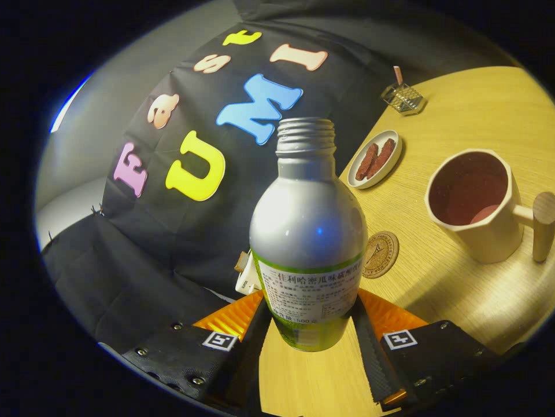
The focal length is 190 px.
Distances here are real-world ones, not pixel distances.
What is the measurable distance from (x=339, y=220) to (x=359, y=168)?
1.677 feet

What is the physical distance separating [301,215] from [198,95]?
0.989 metres

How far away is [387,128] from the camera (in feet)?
1.670

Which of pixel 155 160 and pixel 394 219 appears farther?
pixel 155 160

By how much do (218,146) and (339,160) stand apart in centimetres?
50.8

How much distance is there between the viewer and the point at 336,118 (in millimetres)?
672

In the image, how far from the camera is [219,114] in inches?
28.35

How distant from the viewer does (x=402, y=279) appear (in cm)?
20.6

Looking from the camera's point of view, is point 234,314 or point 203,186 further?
point 203,186

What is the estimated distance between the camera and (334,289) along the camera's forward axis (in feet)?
0.275

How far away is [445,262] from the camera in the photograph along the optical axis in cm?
15.4

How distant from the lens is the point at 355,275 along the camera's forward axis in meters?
0.089

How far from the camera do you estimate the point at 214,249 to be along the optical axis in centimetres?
82.0

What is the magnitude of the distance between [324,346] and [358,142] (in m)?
0.782

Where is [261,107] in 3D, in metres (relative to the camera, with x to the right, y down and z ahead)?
(-0.090, -0.486, 0.697)

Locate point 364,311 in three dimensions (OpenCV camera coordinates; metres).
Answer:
(0.051, 0.074, 0.092)

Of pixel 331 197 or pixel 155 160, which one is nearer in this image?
pixel 331 197

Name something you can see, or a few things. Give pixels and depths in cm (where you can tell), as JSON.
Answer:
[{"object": "small white dish", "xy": [375, 160], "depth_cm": 45.9}, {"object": "bottle", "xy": [307, 231], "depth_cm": 7.6}, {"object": "coaster", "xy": [380, 255], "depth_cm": 27.5}, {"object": "little wire holder", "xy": [402, 95]}, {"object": "bench", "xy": [485, 105]}, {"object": "cup", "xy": [473, 203]}]
